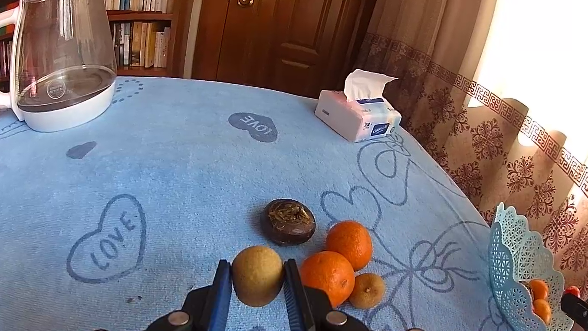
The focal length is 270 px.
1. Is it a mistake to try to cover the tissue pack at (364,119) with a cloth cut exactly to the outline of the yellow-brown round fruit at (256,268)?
yes
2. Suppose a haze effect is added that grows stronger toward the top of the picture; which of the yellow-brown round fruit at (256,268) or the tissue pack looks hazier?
the tissue pack
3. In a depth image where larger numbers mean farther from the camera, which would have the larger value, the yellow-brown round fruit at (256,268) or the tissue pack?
the tissue pack
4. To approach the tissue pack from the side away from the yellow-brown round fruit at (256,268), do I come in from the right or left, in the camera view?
right
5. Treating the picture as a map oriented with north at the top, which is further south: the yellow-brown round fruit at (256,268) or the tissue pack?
the yellow-brown round fruit
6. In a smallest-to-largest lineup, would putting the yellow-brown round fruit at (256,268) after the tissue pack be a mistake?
yes
